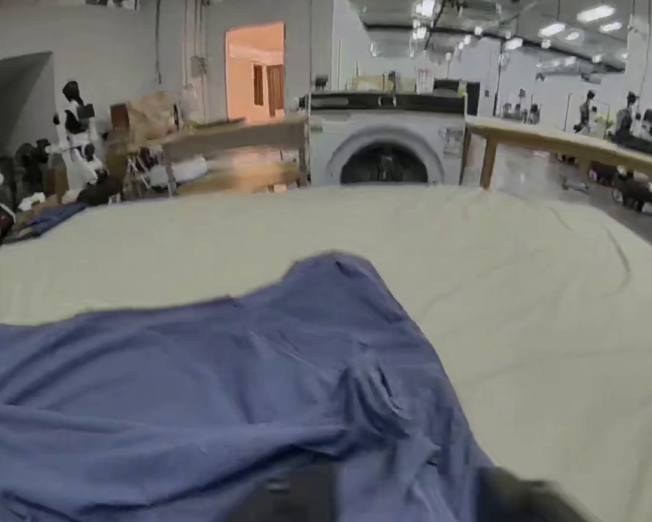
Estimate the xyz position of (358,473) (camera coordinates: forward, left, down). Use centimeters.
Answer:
(16.2, -1.4, 11.5)

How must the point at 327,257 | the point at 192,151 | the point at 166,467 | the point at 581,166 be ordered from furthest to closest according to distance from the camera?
the point at 581,166
the point at 192,151
the point at 327,257
the point at 166,467

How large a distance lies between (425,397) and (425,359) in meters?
0.049

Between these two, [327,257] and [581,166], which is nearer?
[327,257]

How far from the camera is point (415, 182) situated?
1.323 metres

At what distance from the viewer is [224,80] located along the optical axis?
5825 millimetres

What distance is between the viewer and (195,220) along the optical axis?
744 mm

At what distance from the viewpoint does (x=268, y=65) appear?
6.259m

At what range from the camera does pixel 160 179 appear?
3.702m

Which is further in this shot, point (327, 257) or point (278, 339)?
point (327, 257)

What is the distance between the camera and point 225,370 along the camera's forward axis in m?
0.293

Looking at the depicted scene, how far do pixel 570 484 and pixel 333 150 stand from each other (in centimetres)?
128.4

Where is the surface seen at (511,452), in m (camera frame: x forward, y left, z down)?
(0.194, -0.131, 0.139)

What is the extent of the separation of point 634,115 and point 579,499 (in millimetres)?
5434

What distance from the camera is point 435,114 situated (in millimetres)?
1151

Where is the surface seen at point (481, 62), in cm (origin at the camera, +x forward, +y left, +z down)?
(615.6, -303.5, -446.7)

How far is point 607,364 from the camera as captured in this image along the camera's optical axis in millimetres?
254

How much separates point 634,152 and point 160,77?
6.579 metres

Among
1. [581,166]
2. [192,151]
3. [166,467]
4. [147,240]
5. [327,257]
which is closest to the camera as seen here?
[166,467]

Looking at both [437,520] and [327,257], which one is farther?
[327,257]

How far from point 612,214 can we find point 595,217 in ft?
9.444

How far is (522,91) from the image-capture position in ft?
20.338

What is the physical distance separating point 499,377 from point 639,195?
4014 millimetres
